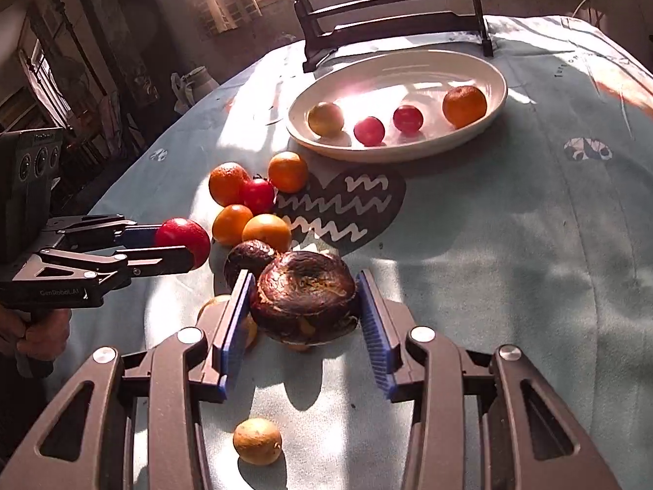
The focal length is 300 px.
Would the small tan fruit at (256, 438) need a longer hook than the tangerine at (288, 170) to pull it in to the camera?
No.
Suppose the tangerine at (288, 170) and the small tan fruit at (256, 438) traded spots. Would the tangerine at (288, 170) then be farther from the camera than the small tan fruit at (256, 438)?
No.
